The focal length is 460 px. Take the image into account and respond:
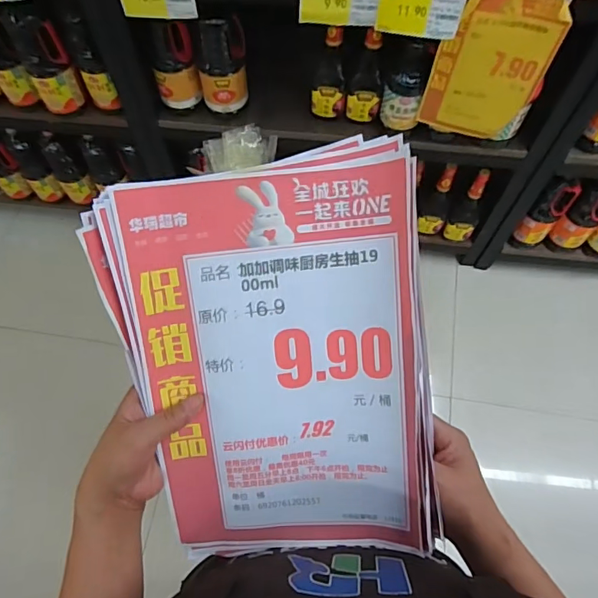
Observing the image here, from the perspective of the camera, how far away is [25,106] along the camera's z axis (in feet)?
4.12

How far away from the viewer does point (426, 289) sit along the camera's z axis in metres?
1.57

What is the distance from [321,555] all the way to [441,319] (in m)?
1.31

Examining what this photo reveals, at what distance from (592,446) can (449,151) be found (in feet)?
3.36

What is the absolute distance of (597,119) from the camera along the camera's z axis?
1.14 metres

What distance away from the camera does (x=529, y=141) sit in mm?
1206

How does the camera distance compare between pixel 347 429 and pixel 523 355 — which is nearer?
pixel 347 429

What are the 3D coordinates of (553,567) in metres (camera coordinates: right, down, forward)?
(0.761, 0.811, 1.356)

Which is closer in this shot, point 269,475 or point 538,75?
point 269,475

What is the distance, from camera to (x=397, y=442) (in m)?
0.35

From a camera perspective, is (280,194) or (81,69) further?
(81,69)

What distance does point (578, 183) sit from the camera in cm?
132.5

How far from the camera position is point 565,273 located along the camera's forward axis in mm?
1622

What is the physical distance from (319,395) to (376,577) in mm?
131

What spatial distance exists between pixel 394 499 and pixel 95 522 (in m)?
0.23

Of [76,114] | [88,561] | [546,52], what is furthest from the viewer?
[76,114]

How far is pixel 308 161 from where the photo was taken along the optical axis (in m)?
0.34

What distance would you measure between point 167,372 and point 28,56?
3.723 feet

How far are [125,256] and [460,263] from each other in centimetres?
151.4

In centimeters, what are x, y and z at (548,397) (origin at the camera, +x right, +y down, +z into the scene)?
(79.5, 32.4, 151.2)

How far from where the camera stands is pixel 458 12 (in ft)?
3.06

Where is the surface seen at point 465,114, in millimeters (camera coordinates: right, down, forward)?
(365, -402, 1116)

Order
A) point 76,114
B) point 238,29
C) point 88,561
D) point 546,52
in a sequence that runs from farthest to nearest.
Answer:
point 76,114, point 238,29, point 546,52, point 88,561
